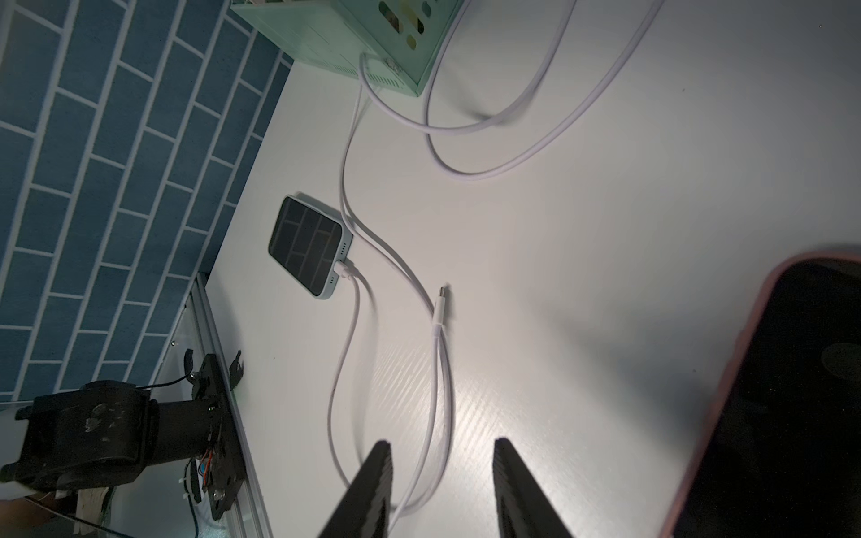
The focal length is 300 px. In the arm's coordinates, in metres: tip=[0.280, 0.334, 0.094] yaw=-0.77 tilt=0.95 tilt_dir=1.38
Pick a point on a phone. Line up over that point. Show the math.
Phone: pixel (309, 241)
Where the gripper would land: (526, 418)
Error right in the picture ≈ -0.210 m
Error up in the picture ≈ 0.139 m
Picture right, in the arm's axes = (cos(yaw), sin(yaw)) = (cos(-0.77), sin(-0.77)) = (0.718, -0.696)
Picture up, in the arm's axes = (-sin(yaw), cos(yaw)) = (0.696, 0.718)
Move = error right × picture right + error up × picture up = -0.210 × (0.718, -0.696) + 0.139 × (0.696, 0.718) = (-0.054, 0.246) m
Target = tip + move = (0.280, 0.334) + (-0.054, 0.246) = (0.226, 0.580) m
Distance to move = √((-0.054)² + 0.246²) = 0.252 m
Lined up before the move (within 0.02 m)? 0.252 ≥ 0.02, so no
